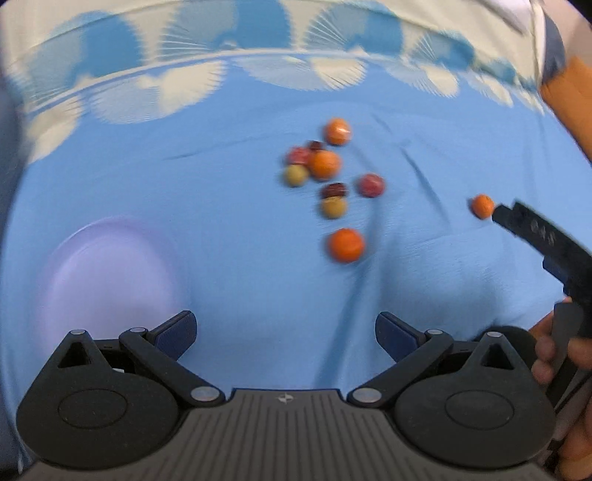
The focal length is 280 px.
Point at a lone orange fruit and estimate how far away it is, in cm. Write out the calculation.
Position in the image: (346, 244)
Edge pixels: (328, 252), (363, 238)
Apparent size = √((363 − 328)² + (252 − 238)²) = 38 px
Actual size ≈ 4.0 cm
Distance = focal length × actual size ÷ apparent size = 280 × 4.0 ÷ 38 = 29.5 cm
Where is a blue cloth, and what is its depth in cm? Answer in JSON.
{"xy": [221, 207], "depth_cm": 31.6}
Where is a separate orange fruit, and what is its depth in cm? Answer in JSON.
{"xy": [482, 205], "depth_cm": 32.4}
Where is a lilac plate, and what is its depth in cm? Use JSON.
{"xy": [107, 281], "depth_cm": 25.4}
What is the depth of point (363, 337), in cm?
25.2
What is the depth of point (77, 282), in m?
0.247
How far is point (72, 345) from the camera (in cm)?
7.1
